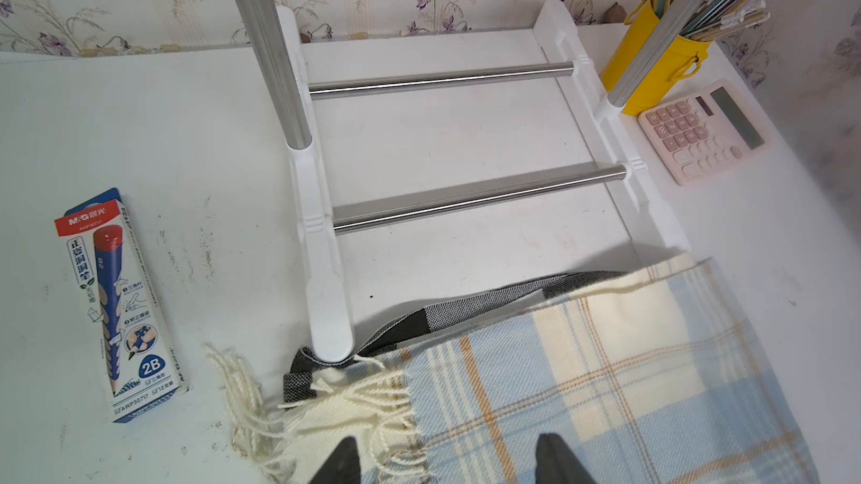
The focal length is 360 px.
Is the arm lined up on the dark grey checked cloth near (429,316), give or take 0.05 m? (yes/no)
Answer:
No.
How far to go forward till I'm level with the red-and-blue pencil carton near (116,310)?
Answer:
0.179 m.
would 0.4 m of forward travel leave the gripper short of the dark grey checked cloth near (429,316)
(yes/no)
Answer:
No.
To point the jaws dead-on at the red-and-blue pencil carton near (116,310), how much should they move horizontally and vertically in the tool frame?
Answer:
Left: 0.279 m / down: 0.087 m.
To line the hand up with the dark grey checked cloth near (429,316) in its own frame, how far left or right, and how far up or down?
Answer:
Left: 0.024 m / down: 0.121 m.
